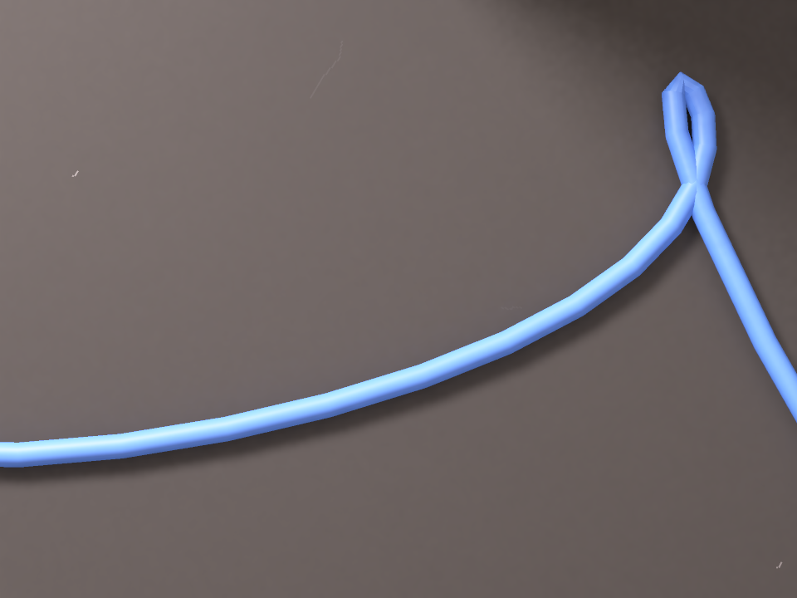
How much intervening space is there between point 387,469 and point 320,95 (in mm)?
87

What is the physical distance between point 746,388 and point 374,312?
8.6cm

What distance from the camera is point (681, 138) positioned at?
45.3cm

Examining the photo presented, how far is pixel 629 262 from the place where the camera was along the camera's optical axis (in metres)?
0.446

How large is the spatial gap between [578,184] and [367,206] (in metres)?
0.049

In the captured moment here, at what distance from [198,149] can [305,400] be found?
0.063m

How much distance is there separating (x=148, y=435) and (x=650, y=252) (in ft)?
0.391

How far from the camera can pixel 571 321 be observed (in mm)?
445

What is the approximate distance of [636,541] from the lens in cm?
43.9

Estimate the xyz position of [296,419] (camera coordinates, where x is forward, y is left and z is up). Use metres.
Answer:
(0.434, 0.022, -0.026)

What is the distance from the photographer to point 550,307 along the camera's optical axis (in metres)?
0.444

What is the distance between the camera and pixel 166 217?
17.58 inches

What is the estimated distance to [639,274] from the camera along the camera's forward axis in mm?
448

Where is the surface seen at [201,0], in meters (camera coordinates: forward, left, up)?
(0.457, 0.045, 0.069)

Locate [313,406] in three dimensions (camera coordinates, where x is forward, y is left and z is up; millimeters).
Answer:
(434, 19, -24)

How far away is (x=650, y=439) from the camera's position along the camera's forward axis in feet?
1.455

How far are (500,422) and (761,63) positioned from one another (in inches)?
4.16

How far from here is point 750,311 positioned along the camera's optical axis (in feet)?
1.463
